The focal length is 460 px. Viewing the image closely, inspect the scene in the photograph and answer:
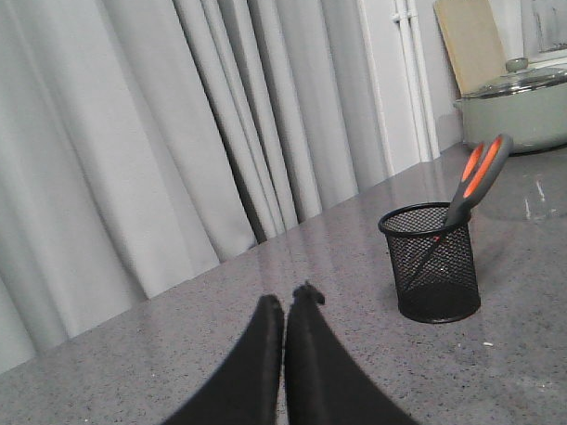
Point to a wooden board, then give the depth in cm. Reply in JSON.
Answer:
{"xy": [470, 41], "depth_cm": 118.6}

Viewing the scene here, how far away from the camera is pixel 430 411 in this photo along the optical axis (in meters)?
0.348

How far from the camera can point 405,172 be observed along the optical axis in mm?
1061

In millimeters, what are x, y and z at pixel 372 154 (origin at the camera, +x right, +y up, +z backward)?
(203, 132, -1039)

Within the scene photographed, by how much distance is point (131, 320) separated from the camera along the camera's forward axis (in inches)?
24.15

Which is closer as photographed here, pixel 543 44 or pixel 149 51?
pixel 149 51

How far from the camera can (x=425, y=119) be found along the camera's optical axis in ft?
3.599

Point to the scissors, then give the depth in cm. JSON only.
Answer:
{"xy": [475, 179], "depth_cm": 43.1}

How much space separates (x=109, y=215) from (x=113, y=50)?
222 mm

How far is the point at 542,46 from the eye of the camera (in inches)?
47.06

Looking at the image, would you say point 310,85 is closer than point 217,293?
No

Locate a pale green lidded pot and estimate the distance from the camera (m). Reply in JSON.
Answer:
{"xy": [526, 105], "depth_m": 0.922}

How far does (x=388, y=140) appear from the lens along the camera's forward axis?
1.043m

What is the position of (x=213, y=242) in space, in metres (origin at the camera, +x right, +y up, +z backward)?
(-0.119, -0.051, -0.781)

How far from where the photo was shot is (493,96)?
0.959 m

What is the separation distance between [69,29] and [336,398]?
63.6cm

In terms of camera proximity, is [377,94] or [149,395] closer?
[149,395]

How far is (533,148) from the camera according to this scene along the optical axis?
0.949 meters

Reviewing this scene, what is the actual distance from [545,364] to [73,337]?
0.533 metres

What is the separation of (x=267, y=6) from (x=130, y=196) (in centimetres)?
42.8
